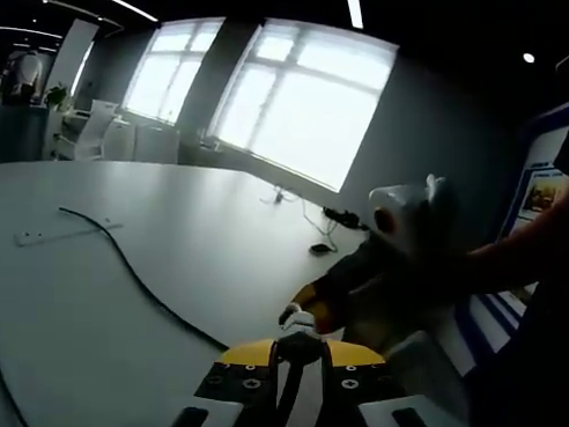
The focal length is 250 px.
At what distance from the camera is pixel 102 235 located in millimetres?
445

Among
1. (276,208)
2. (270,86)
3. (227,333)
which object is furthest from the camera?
(270,86)

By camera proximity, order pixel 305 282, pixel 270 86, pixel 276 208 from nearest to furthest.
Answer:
pixel 305 282 < pixel 276 208 < pixel 270 86

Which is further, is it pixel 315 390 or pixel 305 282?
pixel 305 282

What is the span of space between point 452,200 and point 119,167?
3.972 feet

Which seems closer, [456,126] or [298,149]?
[456,126]

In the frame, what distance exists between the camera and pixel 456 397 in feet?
0.54

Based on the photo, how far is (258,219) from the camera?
40.16 inches

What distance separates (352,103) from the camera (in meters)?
2.29

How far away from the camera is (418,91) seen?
1950mm

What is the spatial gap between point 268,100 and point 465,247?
2.65 meters

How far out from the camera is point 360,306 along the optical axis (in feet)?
0.66

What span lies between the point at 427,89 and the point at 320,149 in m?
1.30

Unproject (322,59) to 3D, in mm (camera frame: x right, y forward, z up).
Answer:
(396, 2370, 1762)

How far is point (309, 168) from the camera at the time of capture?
2.53 m

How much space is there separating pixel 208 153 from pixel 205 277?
239.2 cm

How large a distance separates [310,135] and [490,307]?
2.33 meters

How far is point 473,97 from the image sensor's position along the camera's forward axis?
5.581 ft

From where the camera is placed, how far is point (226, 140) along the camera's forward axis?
291.5cm

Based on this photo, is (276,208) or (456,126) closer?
(276,208)

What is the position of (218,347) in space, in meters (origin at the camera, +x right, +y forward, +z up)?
(-0.104, 0.322, -0.201)

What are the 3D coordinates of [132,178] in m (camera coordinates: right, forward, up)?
(-0.627, 0.863, 0.153)

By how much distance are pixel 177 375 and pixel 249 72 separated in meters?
3.22
